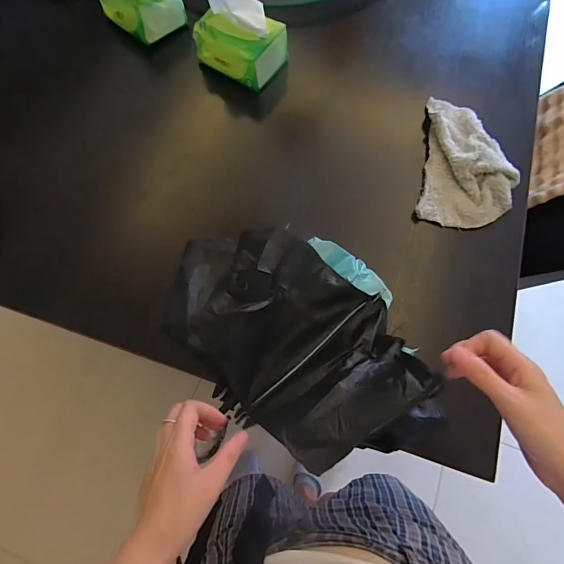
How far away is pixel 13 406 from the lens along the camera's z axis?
4.598 ft

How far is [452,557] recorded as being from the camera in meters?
0.39

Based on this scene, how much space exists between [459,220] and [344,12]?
0.49 metres

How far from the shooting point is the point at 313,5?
72.0 cm

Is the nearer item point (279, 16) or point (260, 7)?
point (260, 7)

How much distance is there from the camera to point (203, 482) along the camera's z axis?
0.31 meters

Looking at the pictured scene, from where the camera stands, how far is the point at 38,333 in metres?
1.42

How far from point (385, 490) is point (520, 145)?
586 millimetres

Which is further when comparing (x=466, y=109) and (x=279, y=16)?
(x=279, y=16)

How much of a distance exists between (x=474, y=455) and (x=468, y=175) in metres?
0.38

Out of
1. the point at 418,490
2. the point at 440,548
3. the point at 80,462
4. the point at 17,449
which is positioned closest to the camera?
the point at 440,548

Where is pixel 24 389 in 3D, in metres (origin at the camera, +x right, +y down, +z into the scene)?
(-0.972, 0.406, 1.428)

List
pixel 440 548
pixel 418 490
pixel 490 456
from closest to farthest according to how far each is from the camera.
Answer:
pixel 440 548 < pixel 490 456 < pixel 418 490

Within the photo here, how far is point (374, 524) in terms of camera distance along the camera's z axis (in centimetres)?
41.5

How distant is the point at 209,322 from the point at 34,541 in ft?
5.28

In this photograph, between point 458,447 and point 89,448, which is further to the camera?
point 89,448

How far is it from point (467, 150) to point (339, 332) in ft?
1.20

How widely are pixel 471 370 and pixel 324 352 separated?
15.6cm

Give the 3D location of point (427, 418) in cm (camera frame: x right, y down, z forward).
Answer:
(16.0, 14.9, 42.1)

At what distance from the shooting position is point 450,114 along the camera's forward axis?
621 millimetres

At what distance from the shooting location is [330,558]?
34.6 centimetres

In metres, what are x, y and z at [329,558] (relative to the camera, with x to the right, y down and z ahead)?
(0.043, 0.248, 0.346)

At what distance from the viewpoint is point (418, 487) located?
3.822 ft
